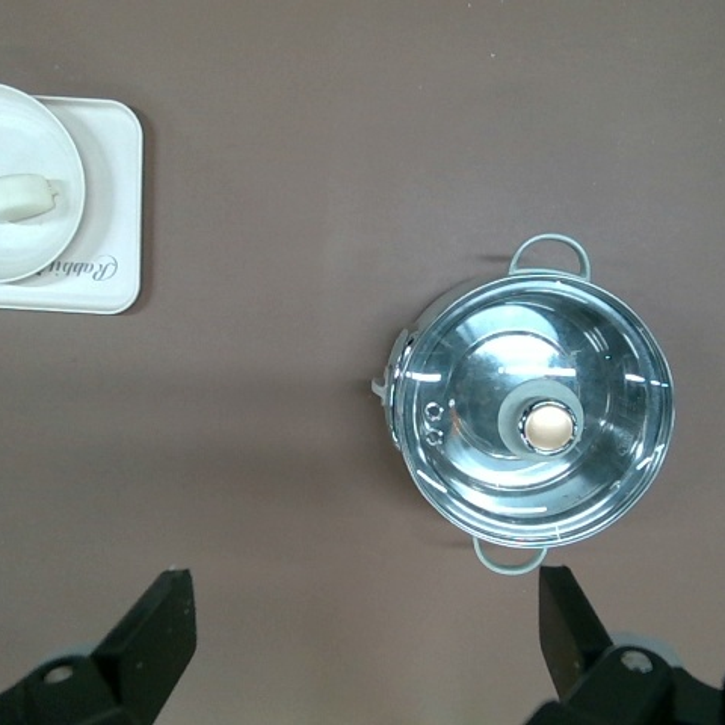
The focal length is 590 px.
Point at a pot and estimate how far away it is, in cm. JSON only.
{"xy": [524, 391], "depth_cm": 47.7}
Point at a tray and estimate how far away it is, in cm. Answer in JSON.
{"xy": [94, 278], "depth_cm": 62.0}
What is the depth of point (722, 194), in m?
0.62
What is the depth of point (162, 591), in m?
0.13
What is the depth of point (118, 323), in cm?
63.0
